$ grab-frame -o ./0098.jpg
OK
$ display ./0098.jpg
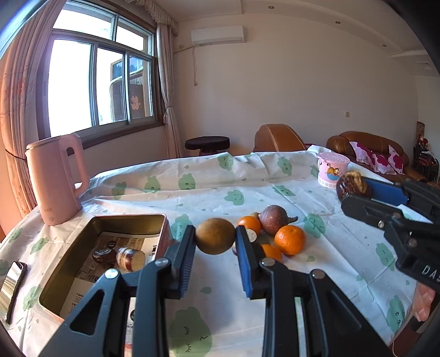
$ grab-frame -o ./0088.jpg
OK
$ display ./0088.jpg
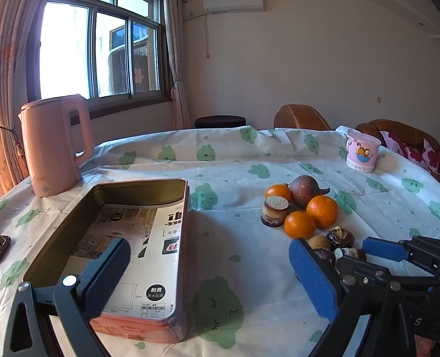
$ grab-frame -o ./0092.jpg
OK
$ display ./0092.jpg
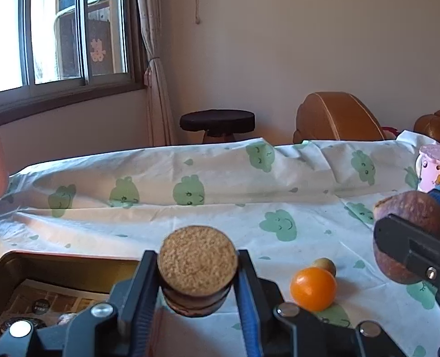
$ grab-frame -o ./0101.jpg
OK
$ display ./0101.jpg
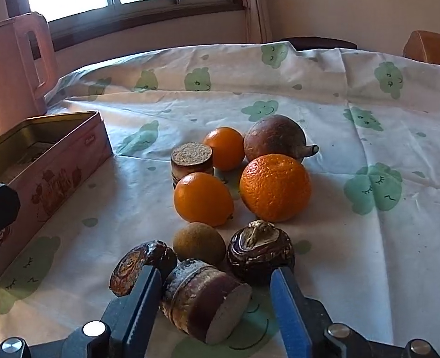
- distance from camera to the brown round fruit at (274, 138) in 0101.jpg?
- 204 mm.
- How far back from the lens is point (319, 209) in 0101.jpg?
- 190 mm.
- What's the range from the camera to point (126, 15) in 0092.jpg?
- 1929 mm.
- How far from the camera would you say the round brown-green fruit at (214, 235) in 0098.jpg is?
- 105 mm.
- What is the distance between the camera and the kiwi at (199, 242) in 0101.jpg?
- 151 mm.
